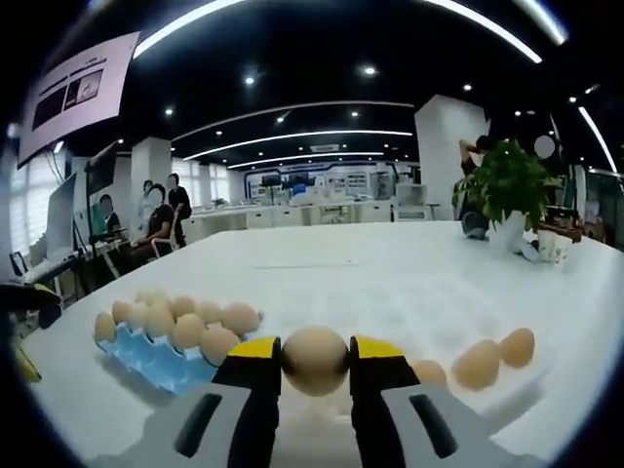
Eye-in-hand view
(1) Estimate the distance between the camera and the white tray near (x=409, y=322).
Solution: ~24 centimeters
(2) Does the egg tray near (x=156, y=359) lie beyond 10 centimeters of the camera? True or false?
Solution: True
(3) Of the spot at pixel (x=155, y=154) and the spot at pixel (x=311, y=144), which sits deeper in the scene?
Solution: The spot at pixel (x=311, y=144)
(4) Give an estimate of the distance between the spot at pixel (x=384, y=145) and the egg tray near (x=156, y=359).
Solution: ~578 centimeters
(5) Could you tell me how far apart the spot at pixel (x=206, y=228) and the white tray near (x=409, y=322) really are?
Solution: ~331 centimeters
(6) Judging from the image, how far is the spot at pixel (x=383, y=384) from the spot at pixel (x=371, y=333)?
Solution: ~18 centimeters
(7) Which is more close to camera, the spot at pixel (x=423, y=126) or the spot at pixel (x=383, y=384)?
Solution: The spot at pixel (x=383, y=384)
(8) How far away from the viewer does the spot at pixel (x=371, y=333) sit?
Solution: ~23 centimeters
